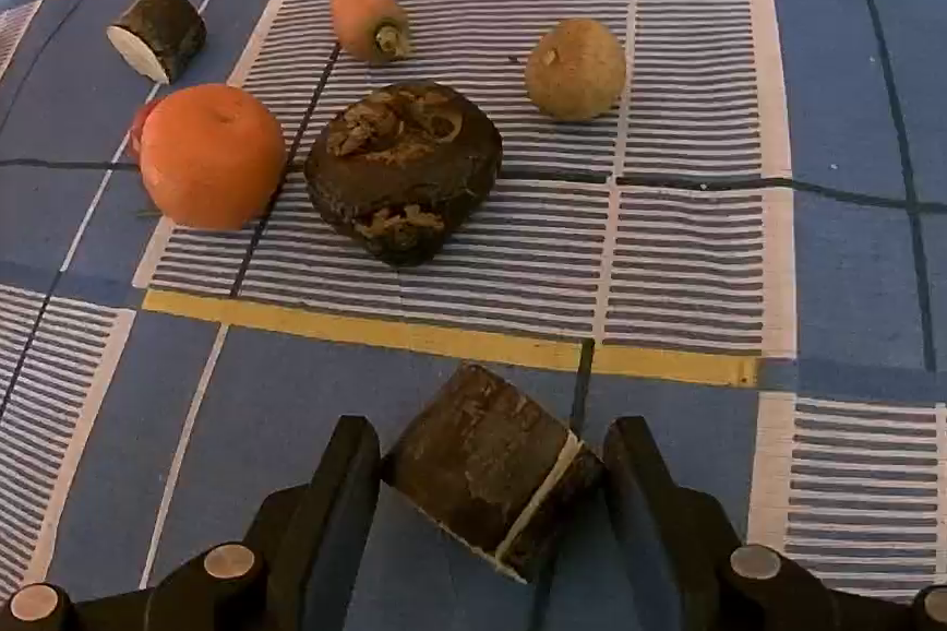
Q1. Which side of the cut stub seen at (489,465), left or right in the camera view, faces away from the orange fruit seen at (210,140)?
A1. Right.

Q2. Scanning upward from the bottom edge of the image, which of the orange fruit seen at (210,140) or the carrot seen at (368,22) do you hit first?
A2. The orange fruit.

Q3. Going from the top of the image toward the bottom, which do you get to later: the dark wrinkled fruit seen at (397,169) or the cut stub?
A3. The cut stub.

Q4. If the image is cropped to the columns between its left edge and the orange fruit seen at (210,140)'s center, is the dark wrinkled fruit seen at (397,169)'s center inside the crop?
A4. No.

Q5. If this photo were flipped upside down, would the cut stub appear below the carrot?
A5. No.

